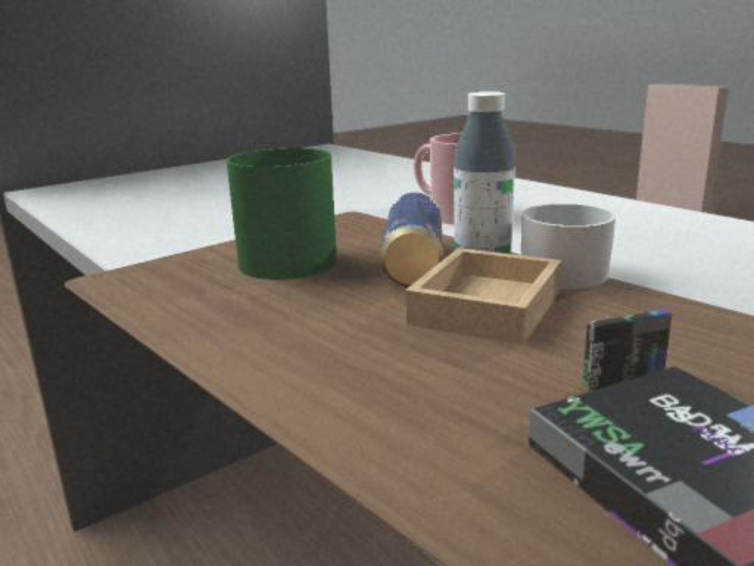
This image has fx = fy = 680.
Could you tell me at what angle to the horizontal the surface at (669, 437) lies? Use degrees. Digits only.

0

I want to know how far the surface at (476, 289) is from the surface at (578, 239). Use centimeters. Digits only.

9.0

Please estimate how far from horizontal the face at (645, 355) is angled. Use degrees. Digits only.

90

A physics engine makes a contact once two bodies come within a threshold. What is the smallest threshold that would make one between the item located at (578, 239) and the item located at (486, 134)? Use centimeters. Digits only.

0.9

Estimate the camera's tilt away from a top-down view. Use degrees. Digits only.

70

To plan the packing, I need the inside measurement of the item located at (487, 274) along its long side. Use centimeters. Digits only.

9.3

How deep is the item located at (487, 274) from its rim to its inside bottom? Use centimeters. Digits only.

2.0

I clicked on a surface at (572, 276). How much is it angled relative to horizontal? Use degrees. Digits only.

86

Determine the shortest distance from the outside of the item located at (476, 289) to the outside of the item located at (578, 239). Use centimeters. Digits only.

0.7

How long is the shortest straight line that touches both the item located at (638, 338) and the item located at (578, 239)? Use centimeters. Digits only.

14.3

